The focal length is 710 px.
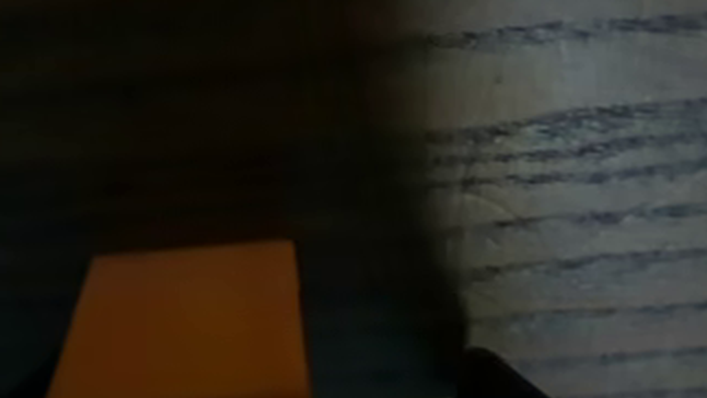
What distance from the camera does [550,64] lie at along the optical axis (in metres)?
0.085

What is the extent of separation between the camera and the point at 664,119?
0.090 m

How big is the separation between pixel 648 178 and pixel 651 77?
14 millimetres

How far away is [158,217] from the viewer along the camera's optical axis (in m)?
0.087

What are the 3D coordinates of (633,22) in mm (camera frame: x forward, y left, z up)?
(84, -32, 20)

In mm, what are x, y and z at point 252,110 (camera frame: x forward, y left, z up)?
(82, 12, 10)

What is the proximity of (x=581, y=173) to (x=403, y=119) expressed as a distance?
24mm

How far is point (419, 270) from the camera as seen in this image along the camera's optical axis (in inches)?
3.79

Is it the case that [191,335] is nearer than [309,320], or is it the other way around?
[191,335]

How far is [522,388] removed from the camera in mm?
86

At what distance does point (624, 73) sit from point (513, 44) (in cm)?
1.4

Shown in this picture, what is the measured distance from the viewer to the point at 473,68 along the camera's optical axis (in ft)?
0.274

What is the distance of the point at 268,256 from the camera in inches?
3.52

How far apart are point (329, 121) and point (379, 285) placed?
2.5 centimetres

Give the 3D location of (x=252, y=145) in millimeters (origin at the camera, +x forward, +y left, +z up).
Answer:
(84, 12, 6)

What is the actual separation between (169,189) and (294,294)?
20 mm

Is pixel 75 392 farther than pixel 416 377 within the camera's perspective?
No

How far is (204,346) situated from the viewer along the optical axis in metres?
0.076

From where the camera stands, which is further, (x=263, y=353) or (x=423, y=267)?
(x=423, y=267)

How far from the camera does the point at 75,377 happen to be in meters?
0.071
